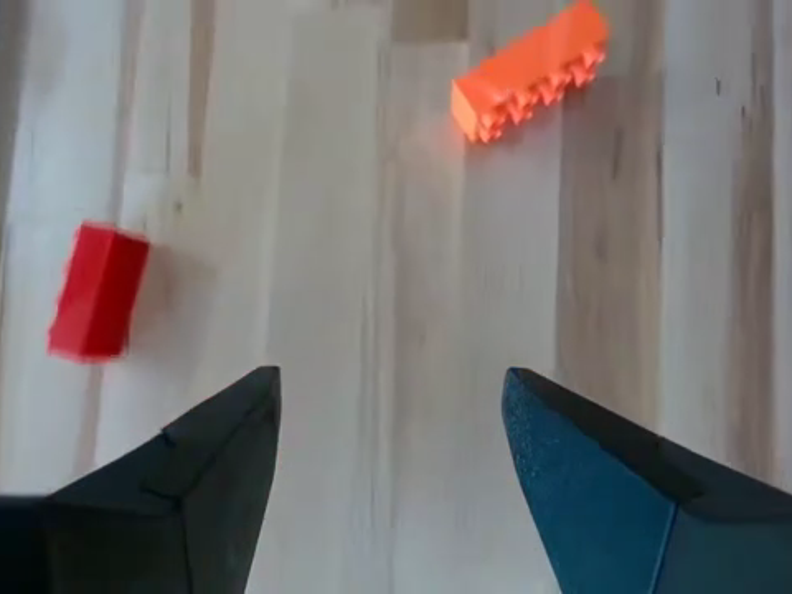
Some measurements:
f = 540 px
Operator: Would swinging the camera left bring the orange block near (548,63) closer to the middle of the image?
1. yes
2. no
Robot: 2. no
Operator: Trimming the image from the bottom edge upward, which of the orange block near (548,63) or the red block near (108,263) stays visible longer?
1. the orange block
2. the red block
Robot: 1. the orange block
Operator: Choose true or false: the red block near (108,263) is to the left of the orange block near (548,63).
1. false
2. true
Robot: 2. true
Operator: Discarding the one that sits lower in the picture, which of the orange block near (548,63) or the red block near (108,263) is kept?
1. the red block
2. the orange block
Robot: 2. the orange block
